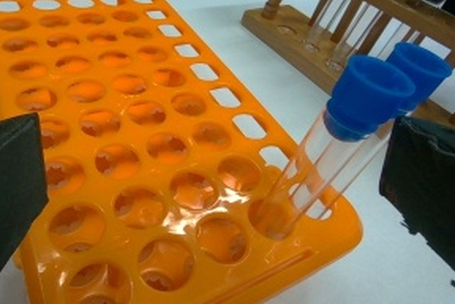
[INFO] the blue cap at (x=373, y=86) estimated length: 0.02 m
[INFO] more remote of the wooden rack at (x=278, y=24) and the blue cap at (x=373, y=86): the wooden rack
